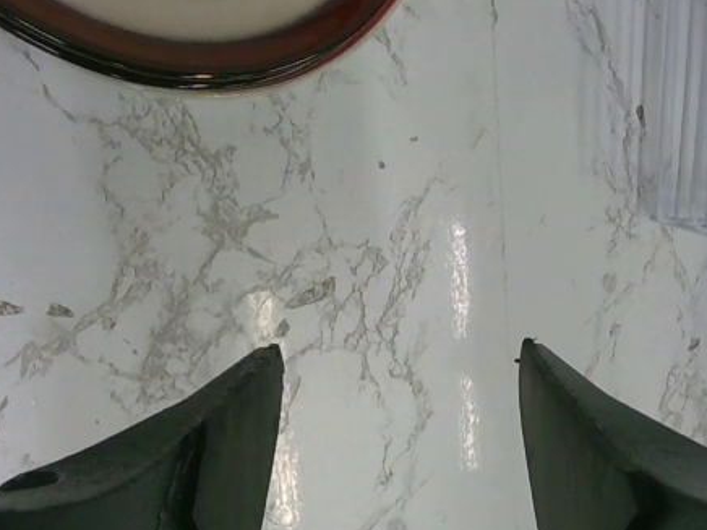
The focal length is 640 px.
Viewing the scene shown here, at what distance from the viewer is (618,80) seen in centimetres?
37.5

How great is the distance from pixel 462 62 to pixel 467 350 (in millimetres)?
153

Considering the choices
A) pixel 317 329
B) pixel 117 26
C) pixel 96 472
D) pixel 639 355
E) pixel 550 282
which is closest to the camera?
pixel 96 472

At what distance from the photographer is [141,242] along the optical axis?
27.0cm

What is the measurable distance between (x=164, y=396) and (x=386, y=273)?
11.8 cm

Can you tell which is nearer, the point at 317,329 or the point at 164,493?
the point at 164,493

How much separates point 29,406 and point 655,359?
359 mm

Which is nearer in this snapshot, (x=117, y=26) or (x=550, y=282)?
(x=117, y=26)

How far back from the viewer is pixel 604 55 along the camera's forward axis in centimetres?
36.9

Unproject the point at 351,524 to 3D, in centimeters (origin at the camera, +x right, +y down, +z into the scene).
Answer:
(-0.1, 13.1, 31.8)

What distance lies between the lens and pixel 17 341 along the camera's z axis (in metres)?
0.25

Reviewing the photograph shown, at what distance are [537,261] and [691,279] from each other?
0.453ft

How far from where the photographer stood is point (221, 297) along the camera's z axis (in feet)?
0.94

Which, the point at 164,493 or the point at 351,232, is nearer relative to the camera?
the point at 164,493

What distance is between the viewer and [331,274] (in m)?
0.31

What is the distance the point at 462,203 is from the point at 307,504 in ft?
0.56

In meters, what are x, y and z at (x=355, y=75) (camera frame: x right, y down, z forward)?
(0.002, -0.090, 0.305)

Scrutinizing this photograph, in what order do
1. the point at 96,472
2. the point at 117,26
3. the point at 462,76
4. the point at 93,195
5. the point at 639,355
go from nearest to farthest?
the point at 96,472 < the point at 117,26 < the point at 93,195 < the point at 462,76 < the point at 639,355

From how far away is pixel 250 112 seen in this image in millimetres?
285

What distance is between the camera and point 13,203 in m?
0.25

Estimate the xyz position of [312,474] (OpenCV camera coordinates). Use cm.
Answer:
(-2.0, 10.2, 30.8)

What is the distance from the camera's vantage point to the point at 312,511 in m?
0.31

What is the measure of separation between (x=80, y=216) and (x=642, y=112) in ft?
1.06
